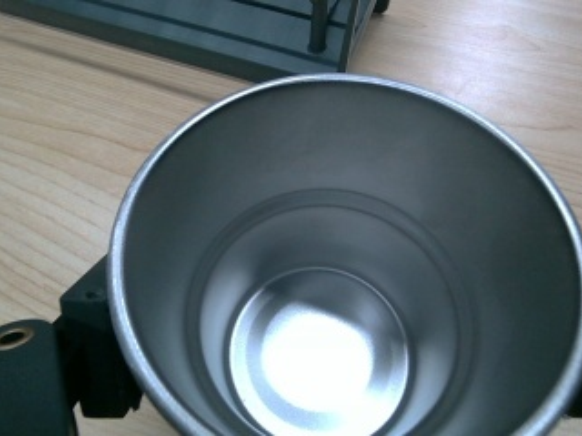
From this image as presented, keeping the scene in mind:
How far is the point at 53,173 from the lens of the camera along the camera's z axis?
0.596ft

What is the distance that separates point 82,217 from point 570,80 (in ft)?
0.843

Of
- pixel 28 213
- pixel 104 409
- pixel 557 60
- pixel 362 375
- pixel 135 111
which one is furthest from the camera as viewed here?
pixel 557 60

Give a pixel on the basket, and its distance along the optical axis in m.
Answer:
(184,28), 0.214 m

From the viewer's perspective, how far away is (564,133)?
0.631 ft

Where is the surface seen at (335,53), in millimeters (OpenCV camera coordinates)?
(22, -82, 196)

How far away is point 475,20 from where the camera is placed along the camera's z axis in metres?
0.244

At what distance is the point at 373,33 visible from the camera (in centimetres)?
23.7

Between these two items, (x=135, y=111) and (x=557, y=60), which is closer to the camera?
(x=135, y=111)

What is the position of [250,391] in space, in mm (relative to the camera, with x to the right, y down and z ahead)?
(-11, 47, 107)

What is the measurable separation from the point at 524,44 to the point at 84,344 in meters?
0.269

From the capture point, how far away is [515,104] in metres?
0.203

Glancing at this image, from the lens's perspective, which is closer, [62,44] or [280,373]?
[280,373]

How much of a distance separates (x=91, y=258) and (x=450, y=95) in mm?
189

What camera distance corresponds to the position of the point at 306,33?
20.0 centimetres

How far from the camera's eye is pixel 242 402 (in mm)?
104

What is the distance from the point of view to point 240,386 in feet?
0.352

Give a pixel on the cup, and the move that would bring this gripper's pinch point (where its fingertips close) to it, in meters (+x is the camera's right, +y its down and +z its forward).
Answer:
(348, 273), offset (0.008, 0.011, 0.015)

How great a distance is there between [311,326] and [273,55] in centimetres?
14.1
